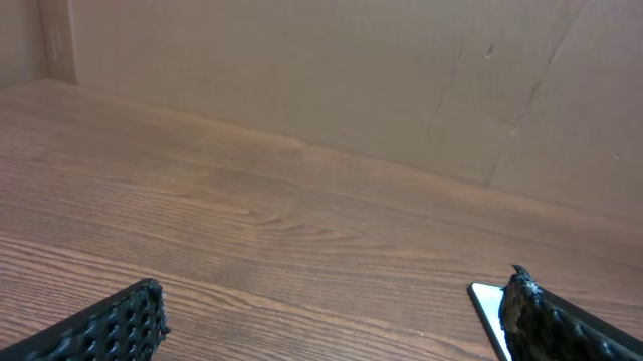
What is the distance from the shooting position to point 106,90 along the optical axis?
2.031ft

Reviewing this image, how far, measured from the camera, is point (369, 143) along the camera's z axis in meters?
0.619

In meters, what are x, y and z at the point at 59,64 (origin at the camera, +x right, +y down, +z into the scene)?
(-0.492, -0.219, 0.605)

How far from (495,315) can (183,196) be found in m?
0.374

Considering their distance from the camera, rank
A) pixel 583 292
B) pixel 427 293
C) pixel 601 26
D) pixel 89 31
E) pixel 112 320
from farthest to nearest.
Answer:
1. pixel 89 31
2. pixel 601 26
3. pixel 583 292
4. pixel 427 293
5. pixel 112 320

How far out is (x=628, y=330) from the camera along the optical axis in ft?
1.203

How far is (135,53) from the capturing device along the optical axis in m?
0.584

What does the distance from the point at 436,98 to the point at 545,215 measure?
0.285 metres

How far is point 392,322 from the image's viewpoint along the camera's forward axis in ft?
1.005

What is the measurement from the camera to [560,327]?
6.8cm

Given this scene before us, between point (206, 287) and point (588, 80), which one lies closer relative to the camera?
point (206, 287)

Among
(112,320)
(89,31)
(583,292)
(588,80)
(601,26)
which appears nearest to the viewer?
(112,320)

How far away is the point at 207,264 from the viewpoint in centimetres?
31.7

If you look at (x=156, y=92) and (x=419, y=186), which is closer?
(x=419, y=186)

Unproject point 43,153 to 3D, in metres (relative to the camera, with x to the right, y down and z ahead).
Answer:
(-0.353, -0.035, 0.409)

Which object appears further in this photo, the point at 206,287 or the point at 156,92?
the point at 156,92

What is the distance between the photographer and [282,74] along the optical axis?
578 millimetres

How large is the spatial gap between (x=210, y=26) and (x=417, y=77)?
36.4 cm

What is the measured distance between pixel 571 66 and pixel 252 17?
53.1 cm

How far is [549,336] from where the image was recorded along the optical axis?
0.071m

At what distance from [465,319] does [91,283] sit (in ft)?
1.142

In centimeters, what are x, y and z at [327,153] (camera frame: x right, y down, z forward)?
(0.8, -5.0, 59.7)

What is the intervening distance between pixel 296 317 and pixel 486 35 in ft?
1.683
